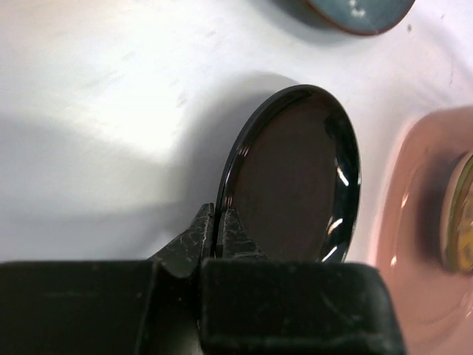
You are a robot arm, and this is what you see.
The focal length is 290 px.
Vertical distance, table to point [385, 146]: 0.0 inches.
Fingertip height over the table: 0.9 inches.
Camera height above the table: 5.9 inches.
